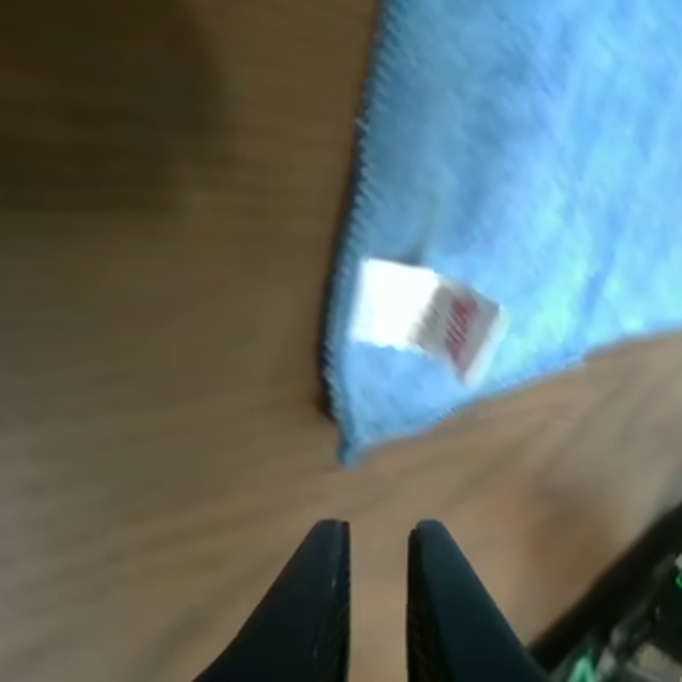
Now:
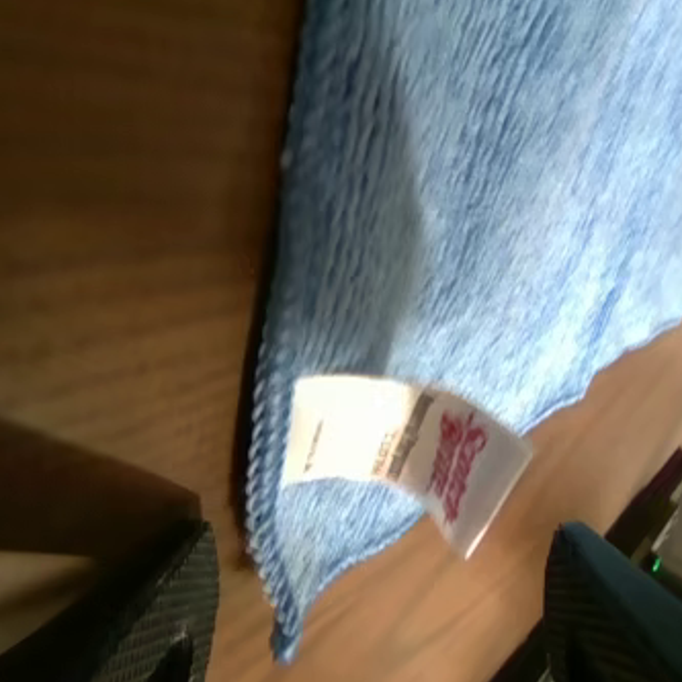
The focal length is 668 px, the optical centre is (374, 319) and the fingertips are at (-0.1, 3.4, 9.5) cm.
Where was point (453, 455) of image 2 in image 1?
[458, 321]
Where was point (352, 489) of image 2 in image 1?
[392, 366]
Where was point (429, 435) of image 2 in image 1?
[444, 311]
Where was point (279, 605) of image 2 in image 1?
[345, 429]
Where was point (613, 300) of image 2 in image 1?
[602, 281]
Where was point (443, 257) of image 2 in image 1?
[455, 202]
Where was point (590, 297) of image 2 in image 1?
[580, 273]
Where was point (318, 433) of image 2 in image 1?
[371, 300]
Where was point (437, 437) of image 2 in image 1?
[449, 311]
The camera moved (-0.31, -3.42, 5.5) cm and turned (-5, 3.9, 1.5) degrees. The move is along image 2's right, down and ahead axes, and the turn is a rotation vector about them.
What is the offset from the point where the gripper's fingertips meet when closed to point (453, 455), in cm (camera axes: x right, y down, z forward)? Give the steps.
Match in image 1: (458, 321)
Lens distortion: small
With the camera's turn undone = (458, 321) rotated by (5, -3.9, -1.5) degrees = (412, 261)
Disparity in y = 261 - 455 = -194 px
Pixels from centre = 261 - 319 = -58 px
Depth = (focal length * move down - pixels from centre * move ahead) / disparity = (668 * (-3.42) - (-58) * 5.5) / (-194) = (-2284.56 - (-319)) / (-194) = -1965.56 / (-194) = 10.1 cm
Right of the camera = (x - centre x) * depth / focal length = (453 - 374) * 10.1 / 668 = 1.2 cm
Down from the camera = (y - centre y) * depth / focal length = (455 - 319) * 10.1 / 668 = 2.1 cm
From the fingertips = (right, down, depth) - fingertips = (1.2, 2.1, 10.1) - (-0.1, 3.4, 9.5) = (1.3, -1.3, 0.6) cm
Between the fingers? maybe
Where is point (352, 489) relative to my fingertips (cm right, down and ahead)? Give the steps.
Match in image 1: (392, 366)
Lens distortion: small
With the camera's turn undone = (392, 366) rotated by (5, -3.9, -1.5) degrees = (347, 308)
Disparity in y = 308 - 489 = -181 px
Pixels from centre = 308 - 319 = -11 px
Depth = (focal length * move down - pixels from centre * move ahead) / disparity = (668 * (-3.42) - (-11) * 5.5) / (-181) = (-2284.56 - (-60.5)) / (-181) = -2224.06 / (-181) = 12.3 cm
Right of the camera = (x - centre x) * depth / focal length = (352 - 374) * 12.3 / 668 = -0.4 cm
Down from the camera = (y - centre y) * depth / focal length = (489 - 319) * 12.3 / 668 = 3.1 cm
From the fingertips = (right, down, depth) - fingertips = (-0.4, 3.1, 12.3) - (-0.1, 3.4, 9.5) = (-0.3, -0.3, 2.8) cm
Between the fingers? no
